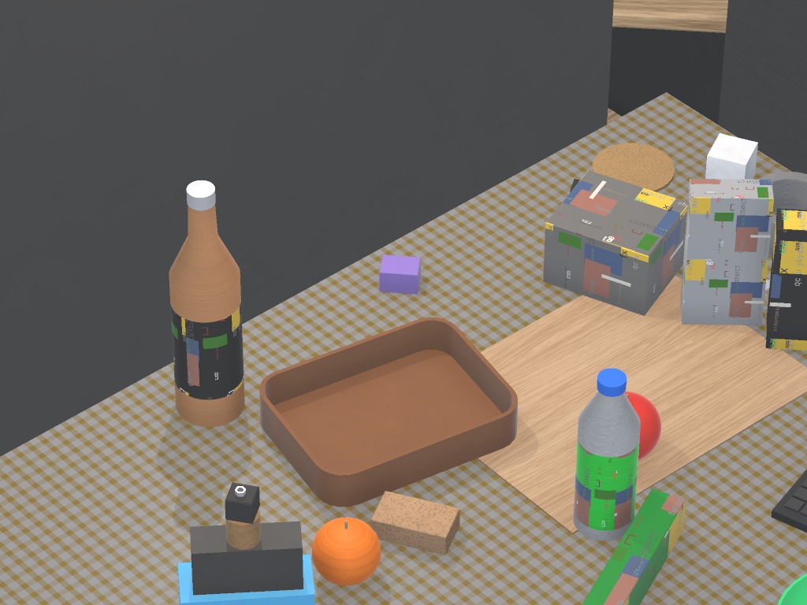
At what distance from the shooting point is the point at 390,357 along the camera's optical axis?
368.2cm

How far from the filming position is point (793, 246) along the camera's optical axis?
3615 mm

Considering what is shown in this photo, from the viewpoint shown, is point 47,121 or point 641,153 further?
point 641,153

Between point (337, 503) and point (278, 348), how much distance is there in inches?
10.64

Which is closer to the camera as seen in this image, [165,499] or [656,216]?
[165,499]

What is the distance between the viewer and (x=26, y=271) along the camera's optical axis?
11.882 ft

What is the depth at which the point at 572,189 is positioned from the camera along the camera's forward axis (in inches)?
153.21

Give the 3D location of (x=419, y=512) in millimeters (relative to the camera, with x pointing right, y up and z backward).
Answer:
(17, -221, -3468)

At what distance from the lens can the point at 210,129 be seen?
3713 millimetres

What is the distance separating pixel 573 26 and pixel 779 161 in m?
0.321

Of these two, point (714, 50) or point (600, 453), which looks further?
point (714, 50)

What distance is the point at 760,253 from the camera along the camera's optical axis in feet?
12.057

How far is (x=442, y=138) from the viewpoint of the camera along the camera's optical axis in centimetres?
401.3

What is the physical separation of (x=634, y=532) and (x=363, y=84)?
0.720 metres

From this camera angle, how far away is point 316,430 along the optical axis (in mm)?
3599

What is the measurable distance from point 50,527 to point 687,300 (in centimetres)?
77.0

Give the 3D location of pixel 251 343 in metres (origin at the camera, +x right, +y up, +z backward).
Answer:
(-0.171, -0.047, -3.718)
